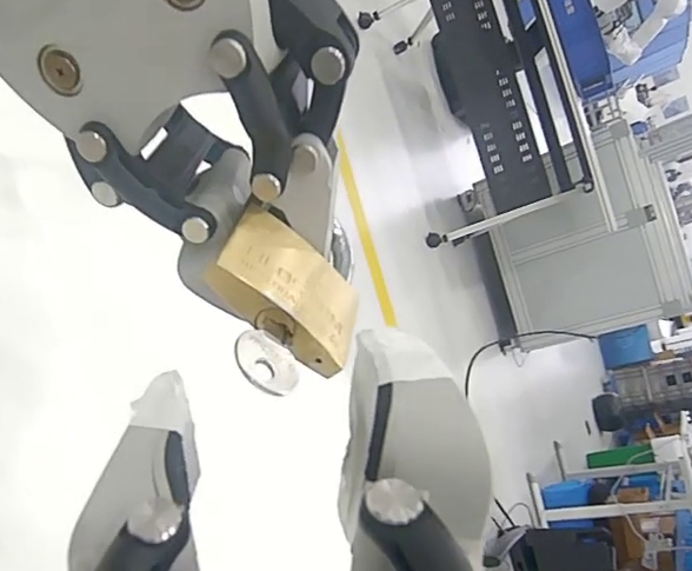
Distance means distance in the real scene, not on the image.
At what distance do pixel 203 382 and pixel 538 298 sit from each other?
3141mm

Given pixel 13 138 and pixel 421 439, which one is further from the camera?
pixel 13 138

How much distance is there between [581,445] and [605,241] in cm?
197.1

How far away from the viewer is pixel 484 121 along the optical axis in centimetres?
288.4

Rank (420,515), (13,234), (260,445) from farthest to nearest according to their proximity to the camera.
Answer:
(260,445) → (13,234) → (420,515)

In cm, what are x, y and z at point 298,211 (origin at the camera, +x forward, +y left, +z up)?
(15.5, 1.2, 2.0)

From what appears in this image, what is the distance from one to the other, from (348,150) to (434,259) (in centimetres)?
74.7

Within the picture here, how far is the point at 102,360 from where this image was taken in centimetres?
31.8

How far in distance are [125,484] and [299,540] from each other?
1.189 ft

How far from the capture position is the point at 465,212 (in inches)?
137.92

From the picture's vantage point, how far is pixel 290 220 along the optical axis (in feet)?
0.511

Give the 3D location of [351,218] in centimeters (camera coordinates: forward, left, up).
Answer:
(227.1, -3.4, 25.8)

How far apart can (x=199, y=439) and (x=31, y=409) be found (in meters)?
0.120

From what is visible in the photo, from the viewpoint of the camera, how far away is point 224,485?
0.366m

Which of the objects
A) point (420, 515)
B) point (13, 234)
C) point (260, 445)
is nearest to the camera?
point (420, 515)

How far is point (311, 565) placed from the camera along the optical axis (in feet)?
1.360

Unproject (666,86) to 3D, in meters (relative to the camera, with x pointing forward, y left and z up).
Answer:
(4.855, -2.479, 1.516)

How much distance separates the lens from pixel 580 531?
7.415 ft

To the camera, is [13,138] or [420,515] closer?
[420,515]

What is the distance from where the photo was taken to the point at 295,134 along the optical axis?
0.144 m

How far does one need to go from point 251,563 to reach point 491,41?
2.953 meters

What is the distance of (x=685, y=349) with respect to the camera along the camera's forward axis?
17.231 ft

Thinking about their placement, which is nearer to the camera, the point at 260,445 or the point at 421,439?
the point at 421,439
